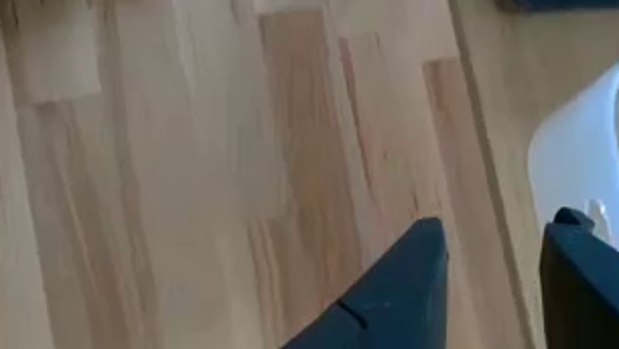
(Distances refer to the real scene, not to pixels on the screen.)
Operator: Kindly provide the distance between pixel <607, 335> and pixel <599, 25>.
Robot: 21.2 centimeters
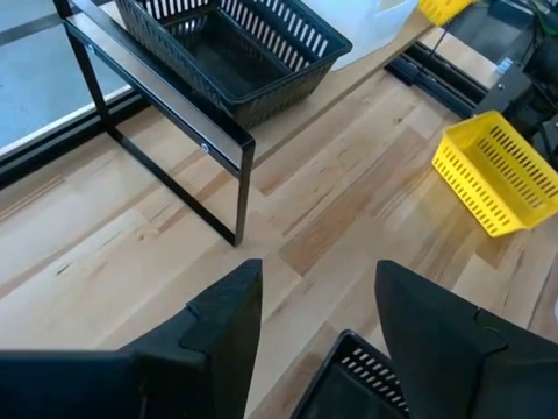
Operator: Kindly provide the distance between pixel <112, 340> and pixel <367, 224>.
Robot: 28.7 centimeters
